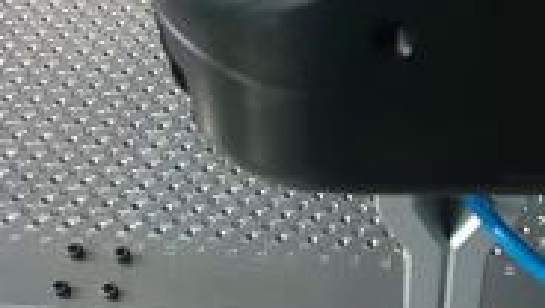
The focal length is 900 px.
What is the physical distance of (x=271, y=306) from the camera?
1.800 feet

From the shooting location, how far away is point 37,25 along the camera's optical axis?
776 millimetres

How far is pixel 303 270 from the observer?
56.7cm

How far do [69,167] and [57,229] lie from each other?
0.059 meters

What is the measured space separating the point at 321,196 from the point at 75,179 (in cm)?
17.0

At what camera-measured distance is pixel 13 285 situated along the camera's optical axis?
0.574 metres

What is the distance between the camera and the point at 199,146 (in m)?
0.660

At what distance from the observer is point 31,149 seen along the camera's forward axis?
667mm

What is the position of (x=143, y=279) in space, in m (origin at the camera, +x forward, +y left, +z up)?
(0.570, 0.080, -0.079)

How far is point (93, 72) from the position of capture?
28.60 inches

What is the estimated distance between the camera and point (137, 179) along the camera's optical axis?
0.638 metres

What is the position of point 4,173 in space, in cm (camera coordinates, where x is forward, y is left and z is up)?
(64.9, 18.3, -1.5)

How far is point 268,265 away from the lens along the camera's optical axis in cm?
57.3

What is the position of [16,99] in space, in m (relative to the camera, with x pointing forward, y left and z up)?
(0.709, 0.189, 0.039)
